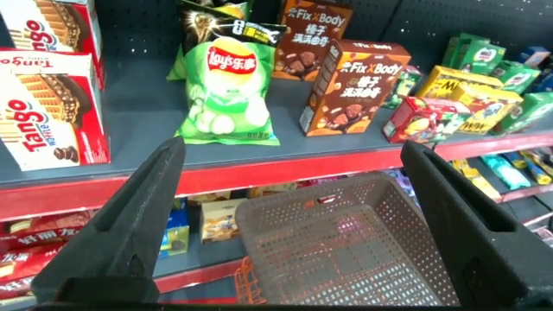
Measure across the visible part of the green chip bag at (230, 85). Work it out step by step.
Actual size ≈ 19.2 cm
Edge pixels: (228, 143), (234, 18)
Size in pixels = √((234 - 228)² + (143 - 18)²) = 125 px
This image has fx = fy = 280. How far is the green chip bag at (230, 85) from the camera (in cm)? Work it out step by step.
Depth = focal length × actual size / size in pixels = 280 × 19.2 / 125 = 43.0 cm
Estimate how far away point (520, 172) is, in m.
1.425
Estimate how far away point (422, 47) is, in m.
0.816
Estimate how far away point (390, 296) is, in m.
0.514
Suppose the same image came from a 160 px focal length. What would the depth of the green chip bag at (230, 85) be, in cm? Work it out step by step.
Depth = focal length × actual size / size in pixels = 160 × 19.2 / 125 = 24.6 cm
